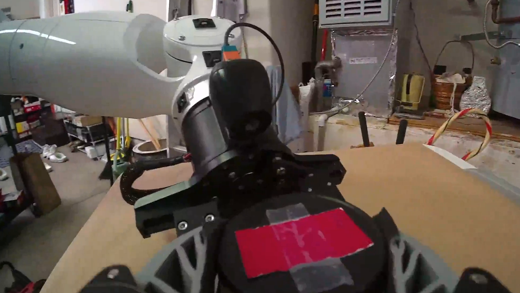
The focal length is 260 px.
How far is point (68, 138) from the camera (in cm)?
300.9
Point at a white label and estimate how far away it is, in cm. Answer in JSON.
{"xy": [353, 60], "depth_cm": 139.2}
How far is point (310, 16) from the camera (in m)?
1.678
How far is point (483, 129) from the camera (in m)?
1.063
